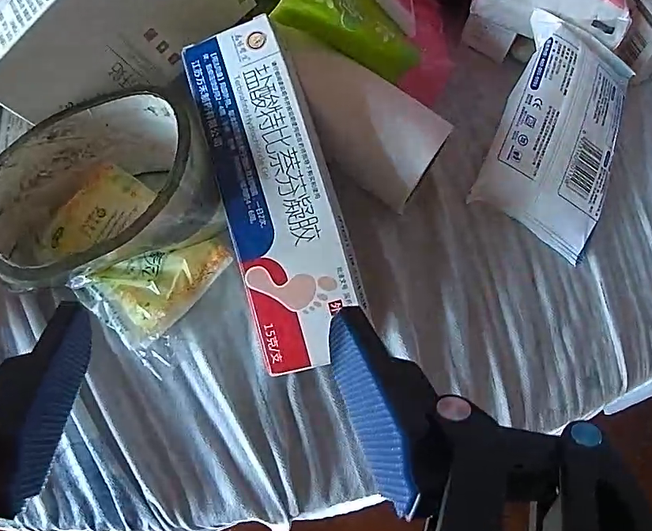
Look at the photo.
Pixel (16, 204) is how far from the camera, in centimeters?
17.1 cm
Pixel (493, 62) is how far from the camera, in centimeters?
26.7 cm
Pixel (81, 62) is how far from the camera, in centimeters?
16.3 cm
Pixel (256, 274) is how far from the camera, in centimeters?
17.6 cm
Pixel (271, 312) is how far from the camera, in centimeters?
17.5 cm
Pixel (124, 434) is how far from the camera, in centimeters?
17.7 cm
